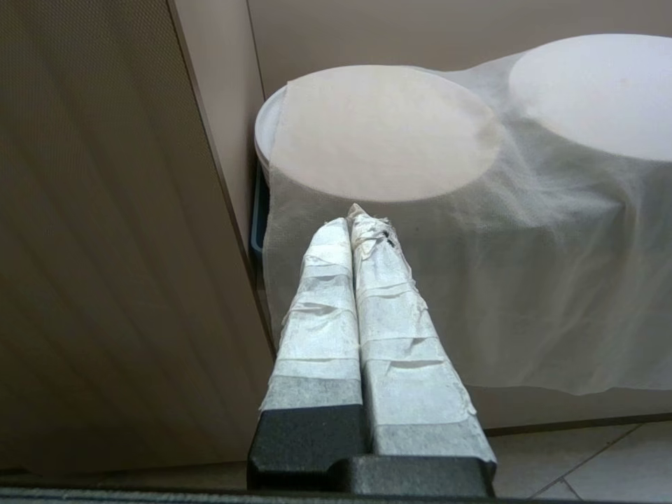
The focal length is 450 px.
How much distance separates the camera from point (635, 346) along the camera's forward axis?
0.500m

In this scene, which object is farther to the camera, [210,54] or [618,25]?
[618,25]

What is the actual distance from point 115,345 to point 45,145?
263 millimetres

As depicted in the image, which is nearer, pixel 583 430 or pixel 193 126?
pixel 193 126

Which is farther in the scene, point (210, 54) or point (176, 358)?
point (176, 358)

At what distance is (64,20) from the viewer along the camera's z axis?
0.854 feet

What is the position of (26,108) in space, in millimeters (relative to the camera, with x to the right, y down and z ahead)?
(-215, -100, 296)

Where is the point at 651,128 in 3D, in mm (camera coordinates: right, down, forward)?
(281, -110, 405)

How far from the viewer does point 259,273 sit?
45.5 cm

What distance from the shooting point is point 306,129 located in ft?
1.355

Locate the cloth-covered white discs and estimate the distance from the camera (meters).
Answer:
(382, 130), 0.416 meters

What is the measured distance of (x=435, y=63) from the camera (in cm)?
60.6

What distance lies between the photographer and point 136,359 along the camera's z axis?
52.2cm

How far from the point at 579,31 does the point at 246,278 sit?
546 millimetres

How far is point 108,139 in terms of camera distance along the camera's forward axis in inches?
12.40

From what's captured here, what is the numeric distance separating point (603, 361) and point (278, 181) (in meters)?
0.409

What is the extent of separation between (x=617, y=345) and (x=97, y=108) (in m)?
0.542

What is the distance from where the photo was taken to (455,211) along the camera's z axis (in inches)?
14.30
